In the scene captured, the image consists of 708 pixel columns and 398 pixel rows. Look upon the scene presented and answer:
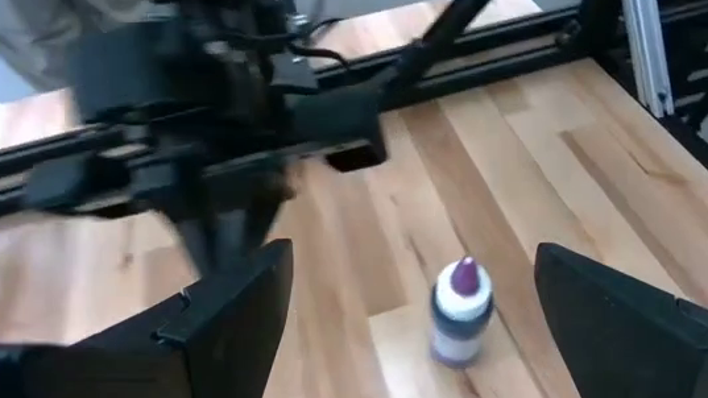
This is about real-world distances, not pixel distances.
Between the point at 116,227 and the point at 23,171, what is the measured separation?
138mm

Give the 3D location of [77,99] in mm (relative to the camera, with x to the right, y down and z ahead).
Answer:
(-110, -40, 177)

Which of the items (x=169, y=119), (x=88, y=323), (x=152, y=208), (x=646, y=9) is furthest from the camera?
(x=646, y=9)

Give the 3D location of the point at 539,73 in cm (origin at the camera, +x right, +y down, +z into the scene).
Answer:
(20.1, -13.6, 44.4)

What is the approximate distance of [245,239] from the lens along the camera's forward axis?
224mm

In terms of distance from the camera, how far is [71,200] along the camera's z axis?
0.22 meters

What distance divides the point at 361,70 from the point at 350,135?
27.3 centimetres

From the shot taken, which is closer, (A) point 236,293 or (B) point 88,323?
(A) point 236,293

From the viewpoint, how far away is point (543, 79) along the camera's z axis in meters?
0.44

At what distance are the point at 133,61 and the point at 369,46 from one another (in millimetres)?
380

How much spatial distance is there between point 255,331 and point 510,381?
244 millimetres

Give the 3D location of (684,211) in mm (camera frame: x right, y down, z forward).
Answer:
(267, 10, 324)

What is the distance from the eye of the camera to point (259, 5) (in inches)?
9.42

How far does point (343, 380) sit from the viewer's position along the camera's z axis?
290 millimetres

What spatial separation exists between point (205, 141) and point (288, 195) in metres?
0.06

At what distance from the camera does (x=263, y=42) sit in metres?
0.23

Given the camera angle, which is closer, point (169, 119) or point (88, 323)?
point (169, 119)

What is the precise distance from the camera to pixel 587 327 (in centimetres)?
8.3

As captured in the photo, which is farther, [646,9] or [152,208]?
[646,9]

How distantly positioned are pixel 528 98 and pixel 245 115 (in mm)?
319

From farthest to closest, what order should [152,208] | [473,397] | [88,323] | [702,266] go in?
1. [88,323]
2. [702,266]
3. [473,397]
4. [152,208]

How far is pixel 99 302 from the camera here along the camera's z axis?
0.35 metres

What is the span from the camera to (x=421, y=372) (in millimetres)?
286
